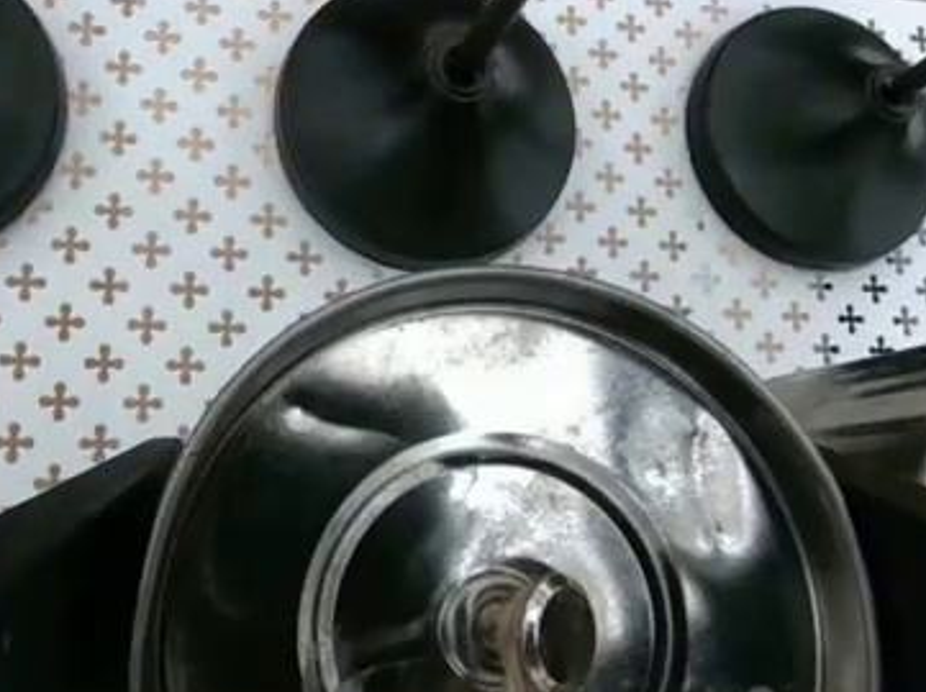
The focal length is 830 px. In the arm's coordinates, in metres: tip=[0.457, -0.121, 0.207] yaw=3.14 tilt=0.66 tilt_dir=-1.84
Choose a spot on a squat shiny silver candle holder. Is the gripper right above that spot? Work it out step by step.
Squat shiny silver candle holder: at (504, 554)
Going straight down, the gripper lands at: (466, 468)
Offset right in the image ≈ -0.005 m, after correcting for the viewing angle (in raw pixels, the point is right of the landing spot)
Offset up in the image ≈ -0.012 m
Image right, in the arm's axes = (cos(yaw), sin(yaw)) = (cos(3.14), sin(3.14)) = (-1.000, 0.002)
Image up, in the arm's axes = (-sin(yaw), cos(yaw)) = (-0.002, -1.000)
Move = offset right · image right + offset up · image up = -0.005 · (-1.000, 0.002) + (-0.012) · (-0.002, -1.000) = (0.005, 0.012) m
Target = tip + move = (0.457, -0.121) + (0.005, 0.012) = (0.462, -0.109) m
Distance to move = √(0.005² + 0.012²) = 0.013 m
Lined up (within 0.02 m)? 0.013 < 0.02, so yes
